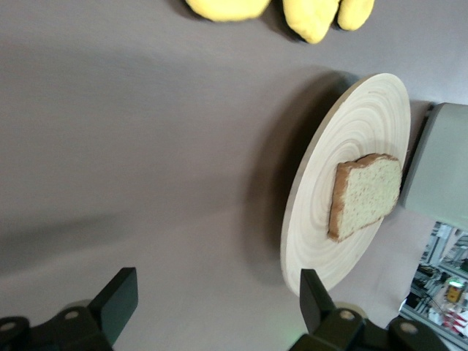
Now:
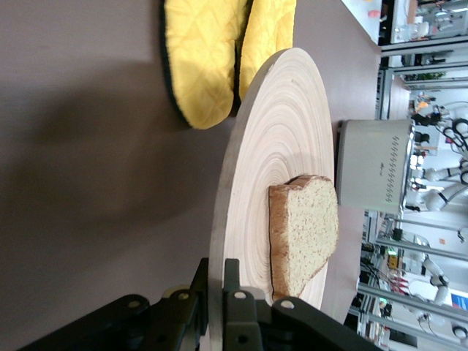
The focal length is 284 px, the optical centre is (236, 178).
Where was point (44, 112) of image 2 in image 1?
out of view
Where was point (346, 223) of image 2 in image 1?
[407, 233]
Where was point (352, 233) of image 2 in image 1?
[410, 246]
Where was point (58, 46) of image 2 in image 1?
out of view
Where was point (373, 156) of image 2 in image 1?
out of view
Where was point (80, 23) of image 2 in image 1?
out of view
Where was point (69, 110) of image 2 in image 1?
out of view
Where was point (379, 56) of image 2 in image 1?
out of view
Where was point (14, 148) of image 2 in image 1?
out of view
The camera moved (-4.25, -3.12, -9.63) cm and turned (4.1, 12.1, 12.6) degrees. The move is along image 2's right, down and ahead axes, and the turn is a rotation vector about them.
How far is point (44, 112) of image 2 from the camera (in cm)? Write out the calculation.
Match in image 1: out of view, so can't triangulate
Depth ≈ 17.0 cm
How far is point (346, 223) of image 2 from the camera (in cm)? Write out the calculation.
Match in image 1: (407, 233)
Lens distortion: small
With the camera's turn undone = (407, 233) rotated by (-4.1, -12.1, -12.6) degrees = (344, 218)
Disparity in y = 218 - 223 = -5 px, too small to triangulate
Depth ≈ 103.2 cm
